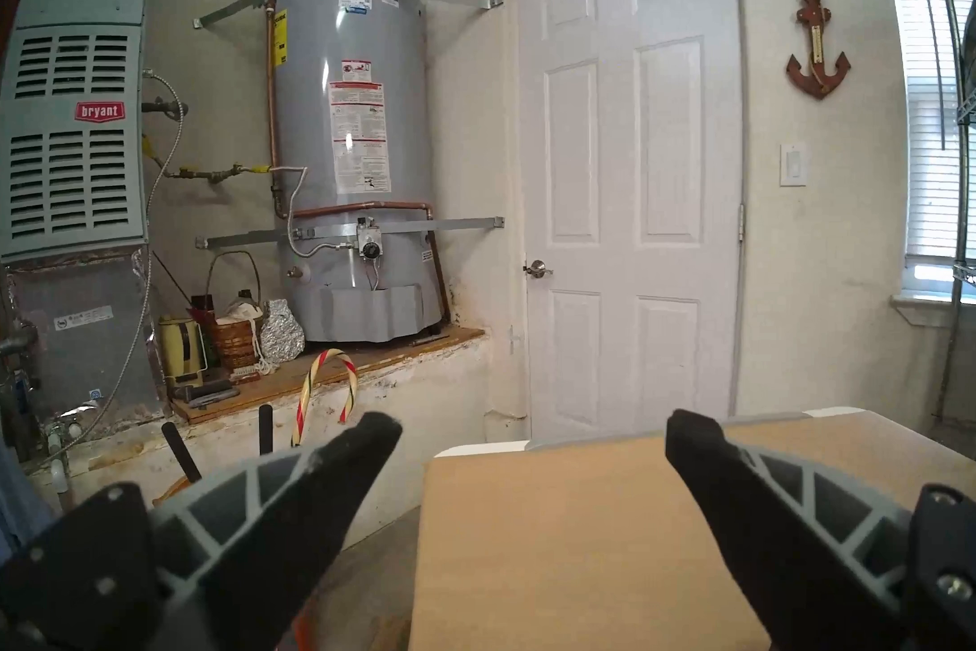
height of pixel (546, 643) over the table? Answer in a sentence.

Measured up from the table, pixel (546, 643) is at 0.0 centimetres.

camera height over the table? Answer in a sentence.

The lens's height over the table is 26.4 centimetres.

